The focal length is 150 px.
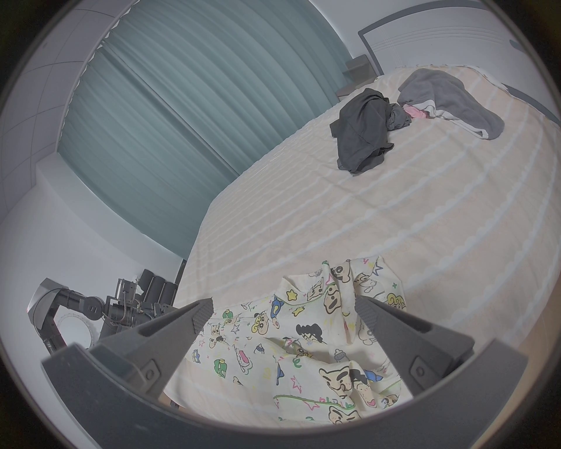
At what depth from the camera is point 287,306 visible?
244mm

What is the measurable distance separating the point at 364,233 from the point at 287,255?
0.184 metres

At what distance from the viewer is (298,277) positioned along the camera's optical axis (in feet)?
0.984

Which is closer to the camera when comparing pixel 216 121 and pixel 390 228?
pixel 390 228

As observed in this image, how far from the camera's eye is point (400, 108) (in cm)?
33.6

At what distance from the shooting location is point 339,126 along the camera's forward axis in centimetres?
47.5

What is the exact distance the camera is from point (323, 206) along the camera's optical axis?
1.281 feet

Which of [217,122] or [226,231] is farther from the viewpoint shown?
[217,122]

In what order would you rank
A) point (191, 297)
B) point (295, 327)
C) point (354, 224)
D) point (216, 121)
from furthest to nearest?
1. point (216, 121)
2. point (191, 297)
3. point (354, 224)
4. point (295, 327)

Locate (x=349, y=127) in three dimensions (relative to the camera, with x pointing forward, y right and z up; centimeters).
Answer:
(40.1, 21.9, 30.7)

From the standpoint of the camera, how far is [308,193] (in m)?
0.470

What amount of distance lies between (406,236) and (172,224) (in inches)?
91.26

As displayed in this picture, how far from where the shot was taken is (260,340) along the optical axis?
0.237 metres

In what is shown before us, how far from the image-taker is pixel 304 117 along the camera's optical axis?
127.1cm

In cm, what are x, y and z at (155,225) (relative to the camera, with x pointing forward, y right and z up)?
(172.7, -173.0, -0.8)

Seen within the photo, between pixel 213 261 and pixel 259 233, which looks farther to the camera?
pixel 213 261

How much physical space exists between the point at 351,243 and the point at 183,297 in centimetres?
74.6

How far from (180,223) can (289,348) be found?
212.5cm

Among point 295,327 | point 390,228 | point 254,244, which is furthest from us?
point 254,244

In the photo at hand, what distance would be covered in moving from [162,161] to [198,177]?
454 mm

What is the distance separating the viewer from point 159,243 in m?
1.912

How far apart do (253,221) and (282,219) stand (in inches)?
6.37

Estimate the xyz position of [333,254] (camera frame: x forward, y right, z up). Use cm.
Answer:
(29.0, 10.7, -5.9)
